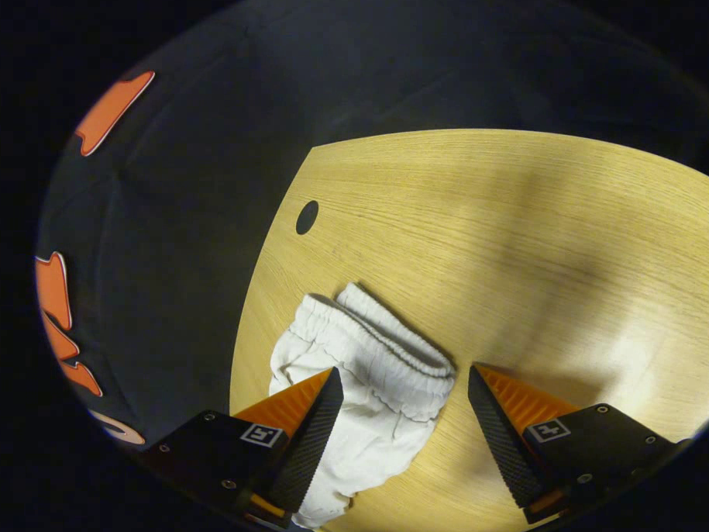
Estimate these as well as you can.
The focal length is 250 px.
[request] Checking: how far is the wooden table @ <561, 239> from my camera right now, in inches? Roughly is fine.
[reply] 5 in
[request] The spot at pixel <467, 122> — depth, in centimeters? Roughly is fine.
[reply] 45 cm
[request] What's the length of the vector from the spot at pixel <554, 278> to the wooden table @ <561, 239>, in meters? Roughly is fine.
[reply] 0.03 m
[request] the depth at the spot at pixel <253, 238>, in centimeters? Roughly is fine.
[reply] 47 cm
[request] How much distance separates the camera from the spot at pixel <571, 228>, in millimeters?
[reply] 121 mm
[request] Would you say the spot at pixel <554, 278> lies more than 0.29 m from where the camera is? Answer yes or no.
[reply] no
